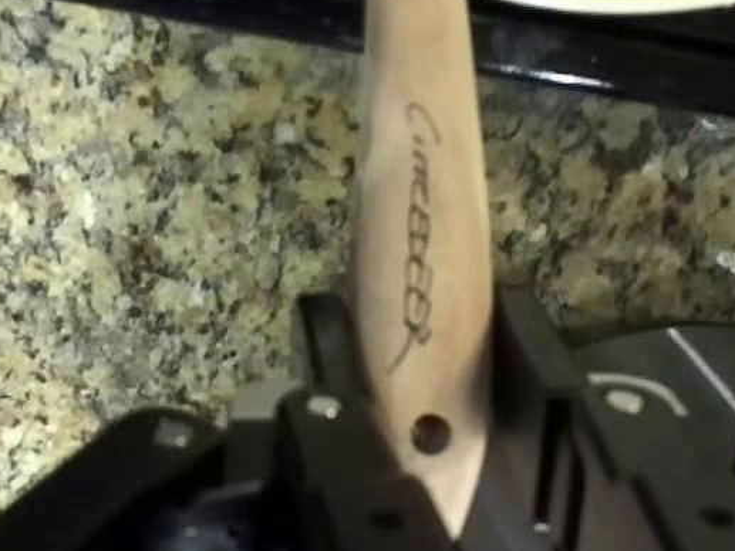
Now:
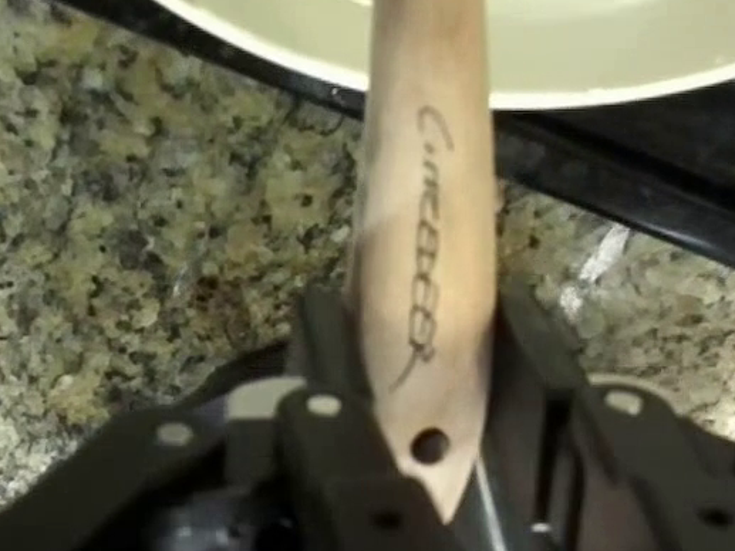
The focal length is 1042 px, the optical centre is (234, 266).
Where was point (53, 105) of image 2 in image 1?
[252, 167]
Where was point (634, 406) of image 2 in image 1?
on the gripper
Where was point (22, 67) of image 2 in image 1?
[219, 136]
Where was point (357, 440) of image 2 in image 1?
on the gripper
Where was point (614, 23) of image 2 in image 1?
out of view
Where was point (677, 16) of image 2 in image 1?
out of view
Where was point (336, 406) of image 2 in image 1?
on the gripper
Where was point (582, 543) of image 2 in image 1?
on the gripper
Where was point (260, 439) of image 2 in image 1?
on the gripper
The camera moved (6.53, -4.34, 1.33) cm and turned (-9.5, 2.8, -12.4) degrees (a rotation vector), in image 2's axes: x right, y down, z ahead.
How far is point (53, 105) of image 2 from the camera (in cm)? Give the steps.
In image 1: (252, 167)
Lens distortion: small
Corrected for the turn = (252, 167) rotated by (9.5, -2.8, 12.4) degrees = (242, -10)
Parallax in x = 242 - 53 = 189 px
Pixels from centre = 242 - 234 = 8 px
Depth = (focal length * move right - pixels from centre * move ahead) / parallax = (1042 * 6.53 - 8 * 1.33) / 189 = (6804.26 - 10.64) / 189 = 6793.62 / 189 = 35.9 cm
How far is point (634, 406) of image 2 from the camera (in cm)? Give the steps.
In image 1: it moves with the camera, so can't triangulate
Estimated depth ~ 12.8 cm
